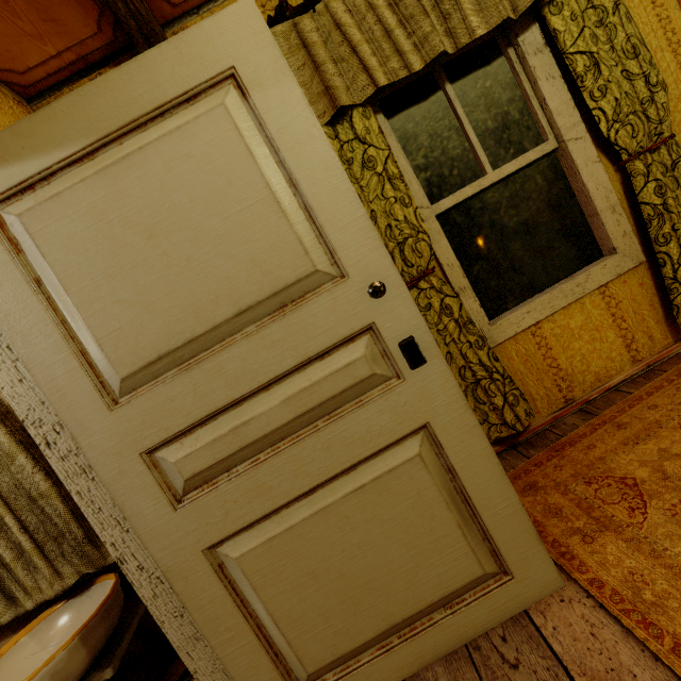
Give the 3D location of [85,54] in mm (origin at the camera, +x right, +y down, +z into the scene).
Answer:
(-1264, -1418, 1689)

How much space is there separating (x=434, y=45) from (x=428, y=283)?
1.13 meters

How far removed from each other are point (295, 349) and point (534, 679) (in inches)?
47.2

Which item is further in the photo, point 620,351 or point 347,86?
point 620,351

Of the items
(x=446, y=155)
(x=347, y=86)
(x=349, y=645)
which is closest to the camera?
(x=349, y=645)

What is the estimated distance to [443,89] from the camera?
193cm

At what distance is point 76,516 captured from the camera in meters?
1.80

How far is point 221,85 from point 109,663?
2.36m

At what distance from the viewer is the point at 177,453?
1.06 meters

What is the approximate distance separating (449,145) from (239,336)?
1.73m

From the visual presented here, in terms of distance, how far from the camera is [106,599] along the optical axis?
1.62 meters

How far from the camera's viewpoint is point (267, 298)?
1035 millimetres

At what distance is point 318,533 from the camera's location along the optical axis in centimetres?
110

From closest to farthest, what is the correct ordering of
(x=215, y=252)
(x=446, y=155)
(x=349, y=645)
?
(x=215, y=252), (x=349, y=645), (x=446, y=155)

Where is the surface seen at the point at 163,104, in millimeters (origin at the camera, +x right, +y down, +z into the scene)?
(-511, -679, 981)

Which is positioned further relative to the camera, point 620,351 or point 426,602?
point 620,351

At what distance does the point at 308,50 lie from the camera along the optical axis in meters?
1.62

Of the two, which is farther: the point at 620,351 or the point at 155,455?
the point at 620,351

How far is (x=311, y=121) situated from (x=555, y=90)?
1.70 metres

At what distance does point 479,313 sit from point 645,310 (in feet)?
3.30

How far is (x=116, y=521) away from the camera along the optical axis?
1.09 meters

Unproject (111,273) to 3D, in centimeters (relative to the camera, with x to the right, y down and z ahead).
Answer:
(-68, -20, 100)

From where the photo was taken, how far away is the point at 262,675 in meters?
1.12
